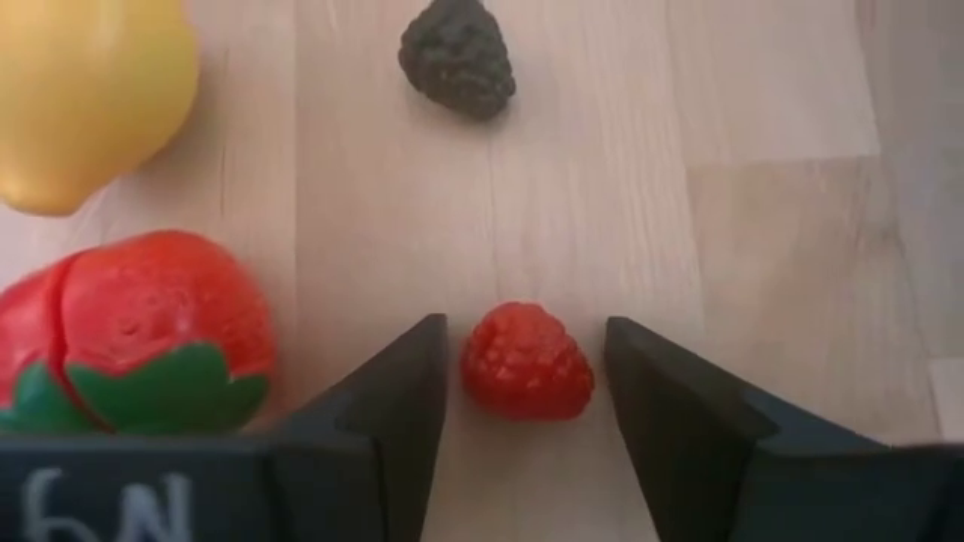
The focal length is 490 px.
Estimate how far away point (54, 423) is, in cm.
7.2
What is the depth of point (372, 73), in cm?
12.3
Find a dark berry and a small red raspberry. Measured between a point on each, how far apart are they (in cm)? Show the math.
Dark berry: at (457, 56), depth ≈ 10.2 cm
Small red raspberry: at (524, 363), depth ≈ 9.4 cm
Difference across the image ≈ 6.4 cm
Depth difference = 10.2 - 9.4 = 0.8 cm
Distance = sqrt(difference across the image^2 + depth difference^2) = sqrt(6.4^2 + 0.8^2) = 6.4 cm
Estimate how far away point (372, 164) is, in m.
0.119
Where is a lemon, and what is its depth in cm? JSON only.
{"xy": [83, 98], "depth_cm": 8.8}
